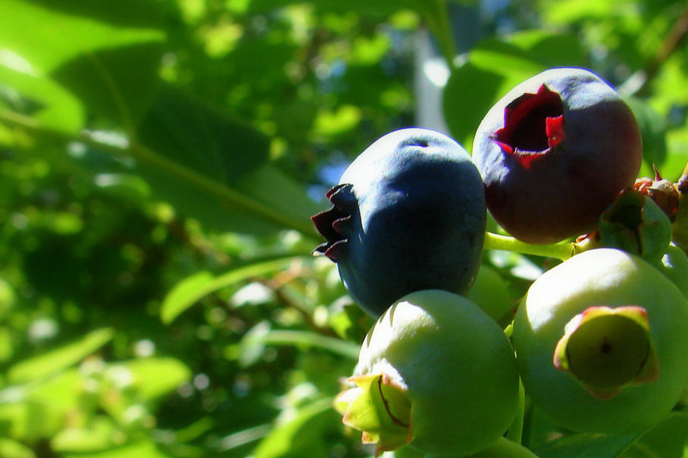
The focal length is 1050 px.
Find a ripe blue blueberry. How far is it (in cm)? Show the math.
Position in the image: (406, 220)
Endpoints: (356, 301), (454, 140)
Size in pixels = √((454 − 356)² + (301 − 140)²) = 188 px
True size ≈ 1.4 cm
Depth = focal length × true size ÷ size in pixels = 1050 × 1.4 ÷ 188 = 7.8 cm
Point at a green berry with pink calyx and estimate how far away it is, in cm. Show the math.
Position in the image: (433, 379)
Endpoints: (338, 410), (512, 351)
Size in pixels = √((512 − 338)² + (410 − 351)²) = 184 px
True size ≈ 1.2 cm
Depth = focal length × true size ÷ size in pixels = 1050 × 1.2 ÷ 184 = 6.8 cm
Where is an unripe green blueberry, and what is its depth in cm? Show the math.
Position in the image: (605, 343)
Endpoints: (562, 264), (649, 425)
Size in pixels = √((649 − 562)² + (425 − 264)²) = 183 px
True size ≈ 1.2 cm
Depth = focal length × true size ÷ size in pixels = 1050 × 1.2 ÷ 183 = 6.9 cm
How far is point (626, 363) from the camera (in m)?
0.066
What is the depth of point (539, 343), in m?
0.068
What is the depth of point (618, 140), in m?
0.078
